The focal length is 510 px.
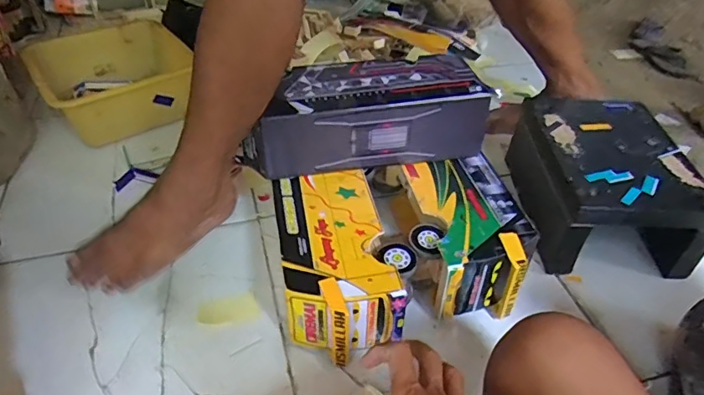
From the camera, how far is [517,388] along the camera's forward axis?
44.4 cm

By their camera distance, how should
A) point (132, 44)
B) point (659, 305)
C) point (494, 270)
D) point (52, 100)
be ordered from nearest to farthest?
point (494, 270) → point (659, 305) → point (52, 100) → point (132, 44)

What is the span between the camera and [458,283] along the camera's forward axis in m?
0.611

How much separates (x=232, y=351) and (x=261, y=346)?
1.43 inches

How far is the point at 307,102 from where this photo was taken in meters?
0.682

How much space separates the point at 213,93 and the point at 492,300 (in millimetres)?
436

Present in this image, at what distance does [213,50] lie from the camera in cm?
52.4

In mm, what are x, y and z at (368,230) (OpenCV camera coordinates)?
(21, 42, 646)

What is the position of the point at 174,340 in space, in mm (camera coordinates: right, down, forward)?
(-224, 181, 644)

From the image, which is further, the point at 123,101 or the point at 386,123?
the point at 123,101

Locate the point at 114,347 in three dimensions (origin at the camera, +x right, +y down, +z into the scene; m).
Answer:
(-0.297, 0.188, 0.637)

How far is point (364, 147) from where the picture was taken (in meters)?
0.712

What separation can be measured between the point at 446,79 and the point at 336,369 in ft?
1.398

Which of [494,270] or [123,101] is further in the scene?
[123,101]

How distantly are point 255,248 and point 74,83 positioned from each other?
0.586m

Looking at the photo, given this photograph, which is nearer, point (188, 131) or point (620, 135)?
point (188, 131)

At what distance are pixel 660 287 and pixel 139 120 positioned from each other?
89.6cm

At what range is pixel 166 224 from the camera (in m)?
0.639

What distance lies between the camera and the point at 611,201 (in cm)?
66.0

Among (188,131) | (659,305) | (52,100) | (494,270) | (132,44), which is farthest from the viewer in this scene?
(132,44)

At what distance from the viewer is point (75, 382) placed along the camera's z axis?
0.605 meters

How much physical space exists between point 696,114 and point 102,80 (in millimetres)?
1424

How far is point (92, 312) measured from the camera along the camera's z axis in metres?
0.673
